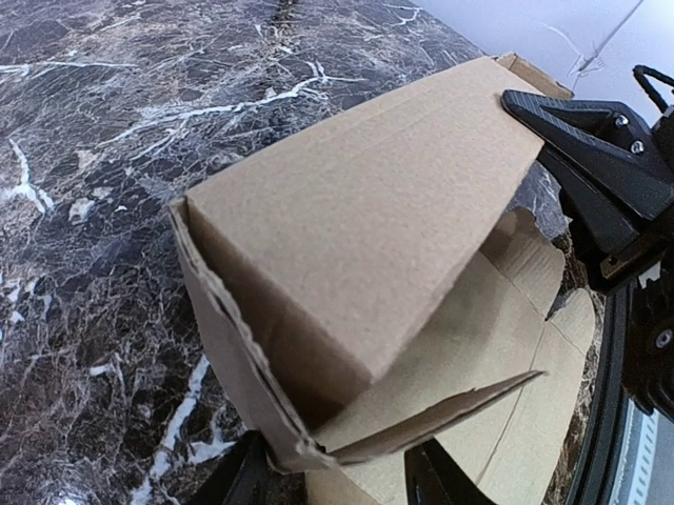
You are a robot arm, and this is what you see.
- Want the cardboard at pixel x=488, y=330 farther from the image centre? Push it from which side, left or right?
- Left
- Which side of centre, right or left, is the only one the part of the cardboard at pixel x=488, y=330 is absent from?
- Left
